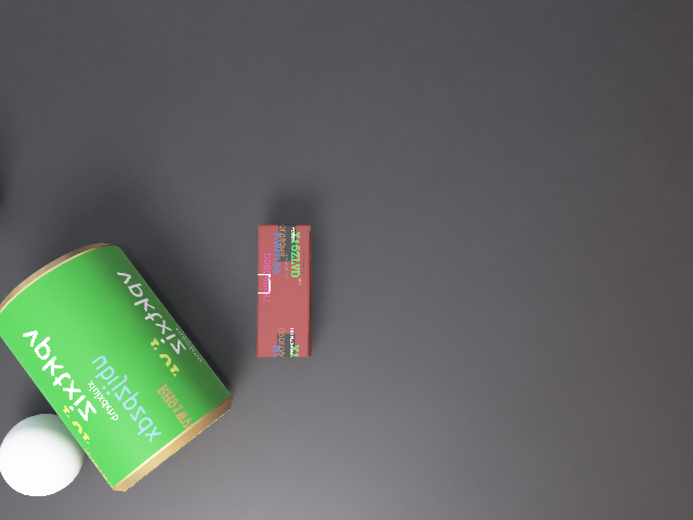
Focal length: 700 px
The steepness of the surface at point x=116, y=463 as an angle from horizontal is 31°.
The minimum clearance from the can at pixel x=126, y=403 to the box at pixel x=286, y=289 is 2.3 cm.
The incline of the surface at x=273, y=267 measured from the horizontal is 0°.
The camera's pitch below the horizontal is 84°.
